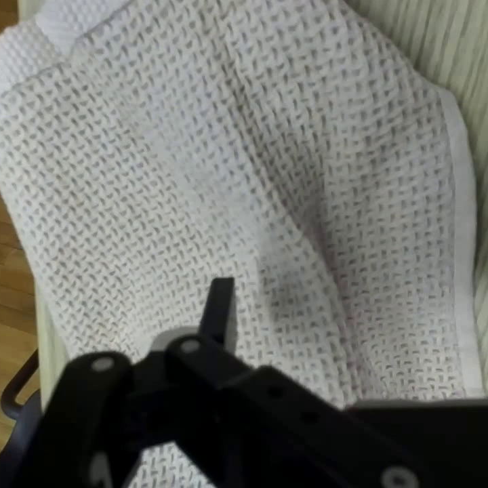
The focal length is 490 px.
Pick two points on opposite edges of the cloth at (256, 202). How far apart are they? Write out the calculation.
Physical size ≈ 17.5 cm
Endpoints: (6, 202), (474, 202)
Apparent size = 474 − 6 = 468 px
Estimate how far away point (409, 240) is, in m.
0.168
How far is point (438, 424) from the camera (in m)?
0.089
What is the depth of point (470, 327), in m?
0.181
